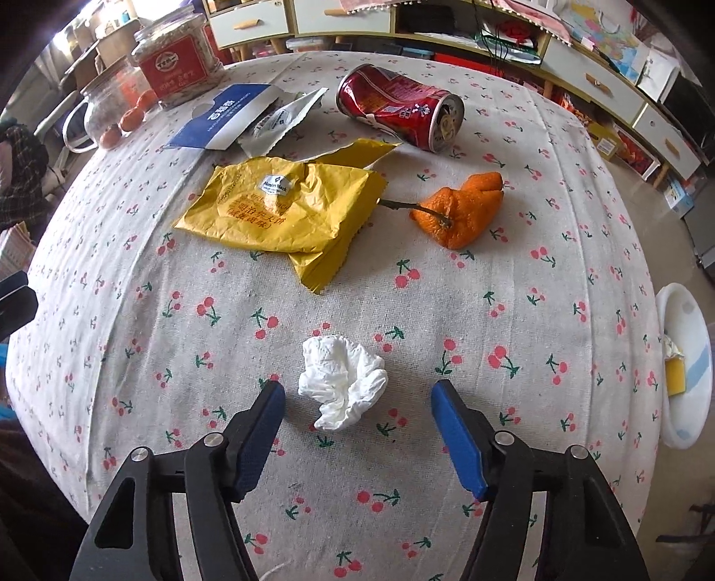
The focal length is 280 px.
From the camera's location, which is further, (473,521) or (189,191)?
(189,191)

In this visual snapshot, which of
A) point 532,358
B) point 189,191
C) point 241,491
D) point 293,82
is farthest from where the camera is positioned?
point 293,82

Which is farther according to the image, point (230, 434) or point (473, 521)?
point (473, 521)

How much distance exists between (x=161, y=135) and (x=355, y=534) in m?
0.395

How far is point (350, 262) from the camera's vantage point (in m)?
0.143

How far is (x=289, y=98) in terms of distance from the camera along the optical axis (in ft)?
0.597

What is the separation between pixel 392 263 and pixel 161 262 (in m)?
0.150

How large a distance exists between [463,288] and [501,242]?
0.043 metres

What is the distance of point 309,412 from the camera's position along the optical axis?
120 mm

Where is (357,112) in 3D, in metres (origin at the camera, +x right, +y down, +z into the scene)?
(-0.001, -0.145, 0.158)

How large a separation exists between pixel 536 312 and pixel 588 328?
0.142 ft

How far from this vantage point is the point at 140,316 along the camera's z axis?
0.134 meters

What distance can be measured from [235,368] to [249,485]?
71 mm

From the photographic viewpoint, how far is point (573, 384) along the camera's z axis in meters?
0.116

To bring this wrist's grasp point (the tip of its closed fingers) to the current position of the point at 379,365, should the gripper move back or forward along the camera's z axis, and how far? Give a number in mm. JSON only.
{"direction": "back", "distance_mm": 18}

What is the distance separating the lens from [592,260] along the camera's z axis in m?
0.140

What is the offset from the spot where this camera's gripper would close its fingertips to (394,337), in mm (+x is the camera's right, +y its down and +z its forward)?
(15, -26, 0)

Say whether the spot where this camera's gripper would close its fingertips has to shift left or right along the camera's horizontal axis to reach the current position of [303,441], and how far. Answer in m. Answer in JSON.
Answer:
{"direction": "left", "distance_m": 0.027}

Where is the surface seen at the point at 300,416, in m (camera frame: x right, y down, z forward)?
(-0.027, 0.047, 0.119)

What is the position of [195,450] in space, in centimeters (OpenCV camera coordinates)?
(-4.9, 4.1, 6.5)

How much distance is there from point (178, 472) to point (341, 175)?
0.156 meters

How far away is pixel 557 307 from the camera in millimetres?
130

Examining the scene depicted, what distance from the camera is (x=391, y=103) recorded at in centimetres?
15.3

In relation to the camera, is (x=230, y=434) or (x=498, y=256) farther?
(x=498, y=256)

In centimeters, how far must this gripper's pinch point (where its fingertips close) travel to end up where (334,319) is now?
3.7

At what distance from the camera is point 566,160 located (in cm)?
17.3

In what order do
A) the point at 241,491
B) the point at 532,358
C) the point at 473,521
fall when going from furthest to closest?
the point at 532,358
the point at 473,521
the point at 241,491
